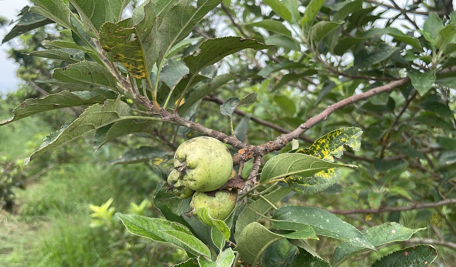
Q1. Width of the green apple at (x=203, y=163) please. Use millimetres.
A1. 45

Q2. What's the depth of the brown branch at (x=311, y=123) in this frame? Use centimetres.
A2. 38.0

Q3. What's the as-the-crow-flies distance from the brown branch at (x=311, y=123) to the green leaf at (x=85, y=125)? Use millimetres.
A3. 214

